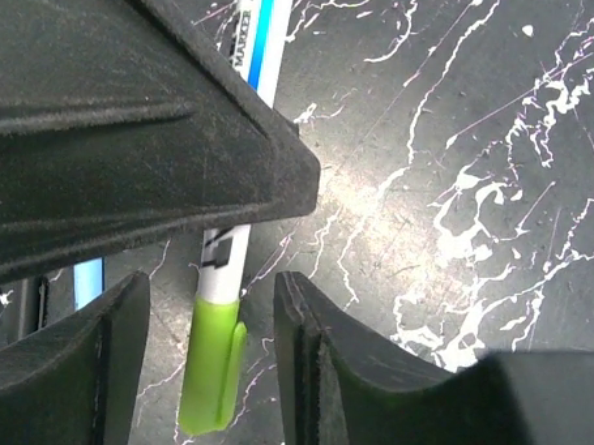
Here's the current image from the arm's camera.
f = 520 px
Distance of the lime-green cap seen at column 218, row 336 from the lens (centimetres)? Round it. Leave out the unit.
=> 12
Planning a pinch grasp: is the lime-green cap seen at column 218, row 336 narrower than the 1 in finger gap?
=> Yes
